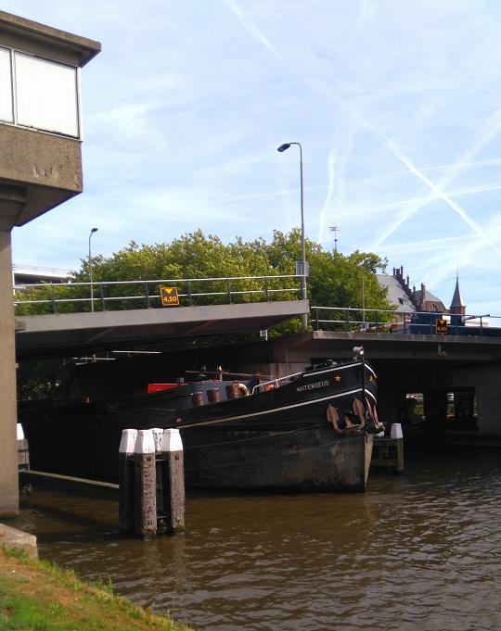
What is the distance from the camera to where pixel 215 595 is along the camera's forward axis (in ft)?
33.9

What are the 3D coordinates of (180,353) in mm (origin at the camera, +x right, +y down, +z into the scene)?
(-2940, 1597, 31641)

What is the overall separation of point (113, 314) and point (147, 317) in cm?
116

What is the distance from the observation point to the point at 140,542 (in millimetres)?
13391

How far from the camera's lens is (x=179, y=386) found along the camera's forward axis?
21922 mm

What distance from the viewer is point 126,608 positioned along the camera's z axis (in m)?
7.40

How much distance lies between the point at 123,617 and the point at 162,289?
17034 mm

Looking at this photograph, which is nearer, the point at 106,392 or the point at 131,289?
the point at 106,392

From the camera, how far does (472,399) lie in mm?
44906

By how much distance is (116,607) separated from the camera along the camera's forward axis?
734cm

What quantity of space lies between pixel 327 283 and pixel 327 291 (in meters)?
0.57

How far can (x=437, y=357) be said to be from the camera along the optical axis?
33125 millimetres

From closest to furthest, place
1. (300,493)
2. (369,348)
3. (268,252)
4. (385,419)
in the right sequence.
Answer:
(300,493), (369,348), (385,419), (268,252)

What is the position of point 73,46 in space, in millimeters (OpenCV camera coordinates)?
(-3396, -5170, 14484)

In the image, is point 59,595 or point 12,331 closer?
point 59,595

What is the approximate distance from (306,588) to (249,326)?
1875 cm

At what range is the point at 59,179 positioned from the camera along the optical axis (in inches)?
567

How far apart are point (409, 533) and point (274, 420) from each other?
5.75 meters

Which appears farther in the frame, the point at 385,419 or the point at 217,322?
the point at 385,419

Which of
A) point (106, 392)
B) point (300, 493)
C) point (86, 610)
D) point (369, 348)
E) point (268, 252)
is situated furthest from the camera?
point (268, 252)

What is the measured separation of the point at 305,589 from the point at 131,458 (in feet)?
15.1

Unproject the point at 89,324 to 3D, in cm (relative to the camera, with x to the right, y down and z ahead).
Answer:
(-472, 27, 2211)

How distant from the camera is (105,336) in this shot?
26.0m
